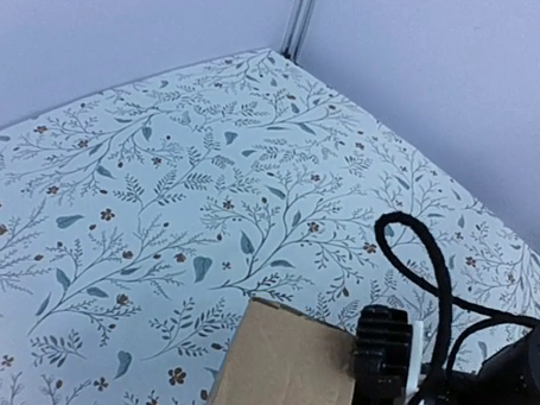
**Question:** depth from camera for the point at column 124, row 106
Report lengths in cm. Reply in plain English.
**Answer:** Along the camera's viewing axis, the point at column 124, row 106 is 57.2cm out.

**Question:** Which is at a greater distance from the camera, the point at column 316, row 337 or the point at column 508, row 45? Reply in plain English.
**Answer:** In terms of distance to the camera, between the point at column 316, row 337 and the point at column 508, row 45 the larger belongs to the point at column 508, row 45.

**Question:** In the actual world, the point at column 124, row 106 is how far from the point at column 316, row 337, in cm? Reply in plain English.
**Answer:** The 3D distance between the point at column 124, row 106 and the point at column 316, row 337 comes to 50.3cm.

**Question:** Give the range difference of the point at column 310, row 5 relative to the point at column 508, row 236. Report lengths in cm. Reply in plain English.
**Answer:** Seen from the camera, the point at column 310, row 5 lies further off than the point at column 508, row 236 by about 19.2cm.

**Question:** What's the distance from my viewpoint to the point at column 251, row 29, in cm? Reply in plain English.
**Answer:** Along the camera's viewing axis, the point at column 251, row 29 is 74.3cm out.

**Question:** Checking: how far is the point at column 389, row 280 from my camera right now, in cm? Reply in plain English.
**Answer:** Seen from the camera, the point at column 389, row 280 lies at a depth of 45.9cm.

